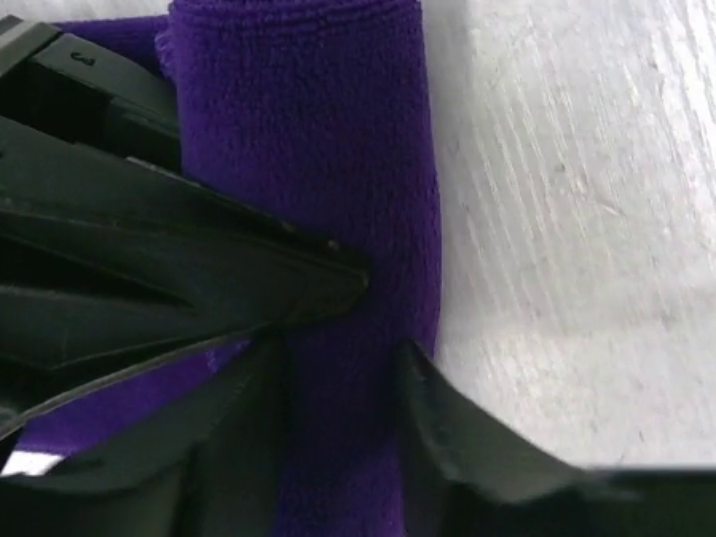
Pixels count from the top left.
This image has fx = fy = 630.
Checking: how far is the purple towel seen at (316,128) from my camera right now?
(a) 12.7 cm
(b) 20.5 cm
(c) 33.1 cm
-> a
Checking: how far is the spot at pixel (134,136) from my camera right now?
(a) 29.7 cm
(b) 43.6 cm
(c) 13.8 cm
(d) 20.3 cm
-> c
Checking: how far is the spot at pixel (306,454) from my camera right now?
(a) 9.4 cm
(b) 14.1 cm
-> b
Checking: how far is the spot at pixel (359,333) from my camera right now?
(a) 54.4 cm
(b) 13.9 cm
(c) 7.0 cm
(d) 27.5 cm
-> b
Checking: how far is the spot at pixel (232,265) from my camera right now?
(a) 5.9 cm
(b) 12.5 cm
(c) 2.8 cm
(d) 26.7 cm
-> b
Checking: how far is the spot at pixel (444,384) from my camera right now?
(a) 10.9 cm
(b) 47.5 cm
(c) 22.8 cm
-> a
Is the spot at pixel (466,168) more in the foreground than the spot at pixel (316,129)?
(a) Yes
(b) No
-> b
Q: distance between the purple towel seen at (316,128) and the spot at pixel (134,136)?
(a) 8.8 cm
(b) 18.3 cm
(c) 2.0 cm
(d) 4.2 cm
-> d
